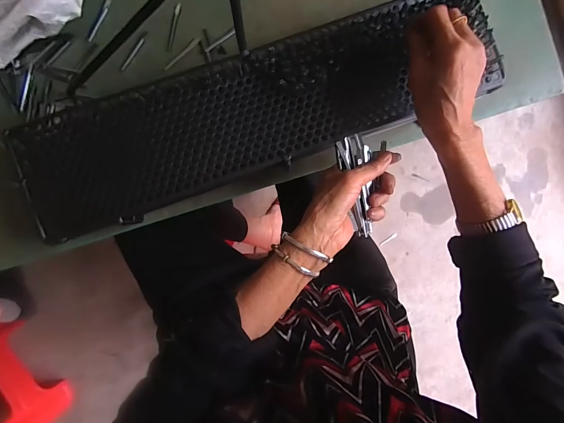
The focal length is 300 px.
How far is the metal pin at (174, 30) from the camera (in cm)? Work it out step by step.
Opposite edges: (179, 2), (168, 52)
Actual span ≈ 7.3 cm
Span in the image = sqrt((179 - 168)^2 + (52 - 2)^2) = 51 px
Distance from the camera = focal length * actual span / span in the image = 300 * 7.3 / 51 = 42.9 cm
